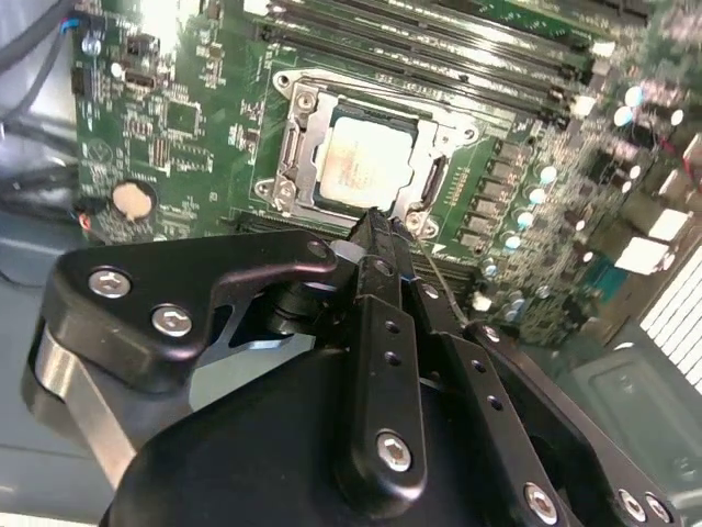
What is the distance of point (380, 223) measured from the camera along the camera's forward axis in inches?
6.13

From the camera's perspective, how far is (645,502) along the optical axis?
0.261 ft

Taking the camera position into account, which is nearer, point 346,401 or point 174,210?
point 346,401

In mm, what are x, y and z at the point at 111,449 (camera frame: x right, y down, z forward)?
(-35, 28, 63)

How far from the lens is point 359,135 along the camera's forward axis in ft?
0.68

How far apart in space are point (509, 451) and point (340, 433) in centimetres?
2.9

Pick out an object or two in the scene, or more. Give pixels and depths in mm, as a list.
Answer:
- green board (165, 121): 214 mm
- cpu cover (298, 148): 215 mm

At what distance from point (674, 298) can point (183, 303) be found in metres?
0.24

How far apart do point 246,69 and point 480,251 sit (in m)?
0.16

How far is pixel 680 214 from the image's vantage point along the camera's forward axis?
20.8 centimetres

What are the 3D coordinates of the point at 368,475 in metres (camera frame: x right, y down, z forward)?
(0.003, 0.028, 0.057)

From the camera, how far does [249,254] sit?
0.10 meters

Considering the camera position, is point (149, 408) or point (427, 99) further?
point (427, 99)

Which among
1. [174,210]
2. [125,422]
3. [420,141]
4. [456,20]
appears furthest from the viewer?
[174,210]

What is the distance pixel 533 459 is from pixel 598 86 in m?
0.18

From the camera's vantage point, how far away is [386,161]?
0.21 m

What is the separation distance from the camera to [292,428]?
6.6 centimetres

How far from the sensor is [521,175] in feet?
0.74
